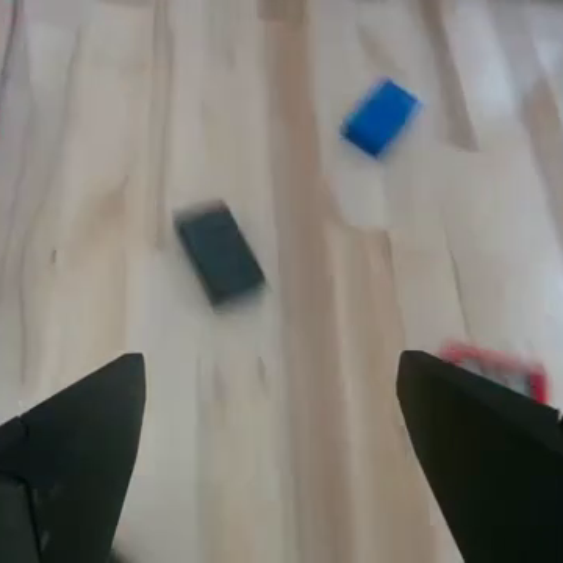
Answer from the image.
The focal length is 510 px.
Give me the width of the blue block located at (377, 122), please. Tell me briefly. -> Best guess: 3.5 cm.
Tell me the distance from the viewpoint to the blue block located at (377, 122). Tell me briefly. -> The blue block located at (377, 122) sits about 37.4 cm away.
